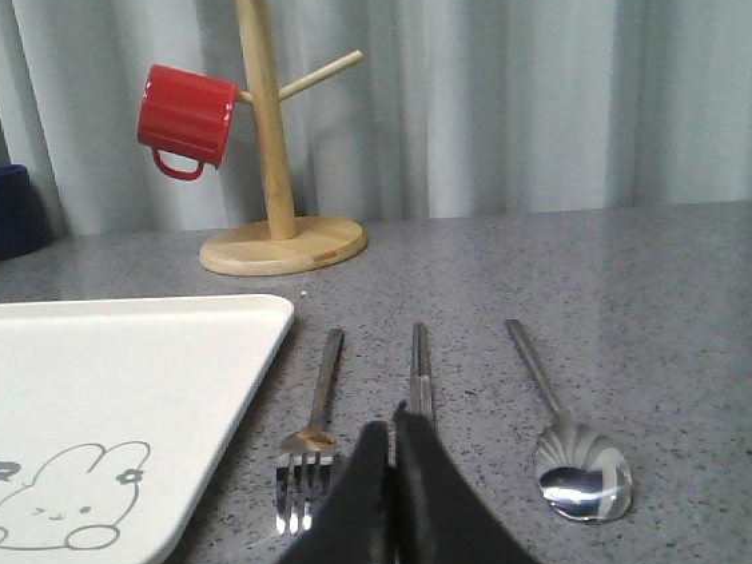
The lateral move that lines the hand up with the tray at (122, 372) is 15.9 cm to the left.
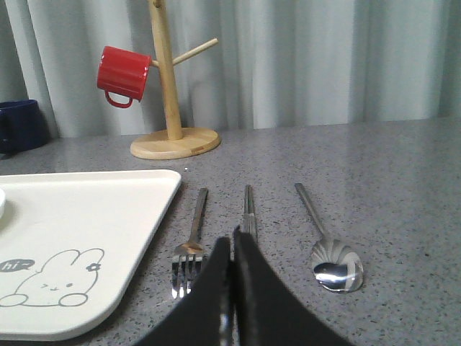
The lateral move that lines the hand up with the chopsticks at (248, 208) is 1.7 cm to the right.
